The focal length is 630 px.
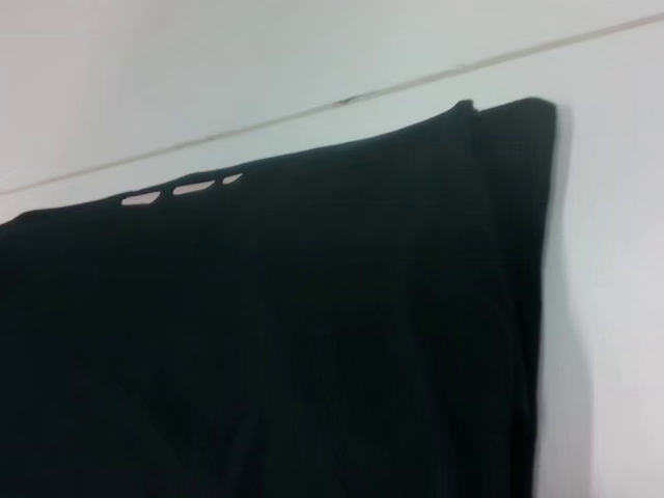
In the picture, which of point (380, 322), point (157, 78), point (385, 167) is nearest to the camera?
point (380, 322)

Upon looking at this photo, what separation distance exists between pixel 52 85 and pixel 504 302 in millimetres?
576

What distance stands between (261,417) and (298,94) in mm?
233

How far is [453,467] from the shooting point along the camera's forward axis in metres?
0.230

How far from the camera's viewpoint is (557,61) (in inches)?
13.00

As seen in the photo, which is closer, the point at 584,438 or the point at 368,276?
the point at 584,438

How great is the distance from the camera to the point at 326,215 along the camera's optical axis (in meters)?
0.340

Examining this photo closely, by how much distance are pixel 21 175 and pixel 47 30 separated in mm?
302

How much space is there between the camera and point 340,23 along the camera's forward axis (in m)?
0.457

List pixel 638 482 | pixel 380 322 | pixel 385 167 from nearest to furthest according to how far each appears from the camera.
pixel 638 482, pixel 380 322, pixel 385 167

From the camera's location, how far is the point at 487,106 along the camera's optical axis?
33.6 centimetres

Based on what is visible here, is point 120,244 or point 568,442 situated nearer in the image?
point 568,442

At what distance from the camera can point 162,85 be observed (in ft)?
1.760

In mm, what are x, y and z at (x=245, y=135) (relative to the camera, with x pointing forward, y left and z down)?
(431, 63, -79)

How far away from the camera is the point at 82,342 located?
0.377 meters

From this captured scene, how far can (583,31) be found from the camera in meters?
0.334

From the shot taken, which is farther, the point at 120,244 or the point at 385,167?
the point at 120,244

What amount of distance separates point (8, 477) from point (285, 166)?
230mm

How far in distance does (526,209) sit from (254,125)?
21.8 centimetres

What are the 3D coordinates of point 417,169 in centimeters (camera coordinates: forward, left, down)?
(32.5, -4.1, -4.2)

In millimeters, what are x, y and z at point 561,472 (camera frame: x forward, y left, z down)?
(223, -79, 78)

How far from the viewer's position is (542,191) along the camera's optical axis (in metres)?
0.286

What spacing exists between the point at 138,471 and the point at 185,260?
0.412ft
